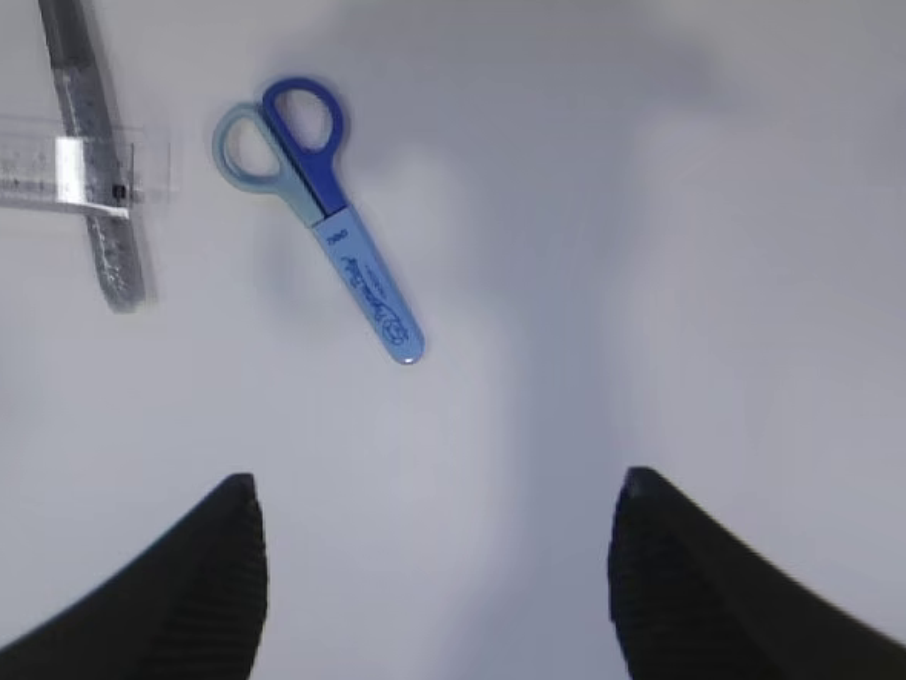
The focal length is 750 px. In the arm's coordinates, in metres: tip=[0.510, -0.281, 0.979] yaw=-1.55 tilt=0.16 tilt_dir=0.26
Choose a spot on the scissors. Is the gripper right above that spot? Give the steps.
Scissors: pixel (306, 183)
Going straight down, the gripper lands at: (442, 270)
Error right in the picture ≈ -0.054 m
Error up in the picture ≈ 0.034 m
Picture right, in the arm's axes = (cos(yaw), sin(yaw)) = (cos(-1.55), sin(-1.55)) = (0.021, -1.000)
Picture up, in the arm's axes = (-sin(yaw), cos(yaw)) = (1.000, 0.021)
Move = error right · picture right + error up · picture up = -0.054 · (0.021, -1.000) + 0.034 · (1.000, 0.021) = (0.033, 0.055) m
New position = tip + move = (0.510, -0.281) + (0.033, 0.055) = (0.543, -0.226) m
Distance to move = √(0.033² + 0.055²) = 0.064 m
Lined up (within 0.02 m)? 0.064 ≥ 0.02, so no
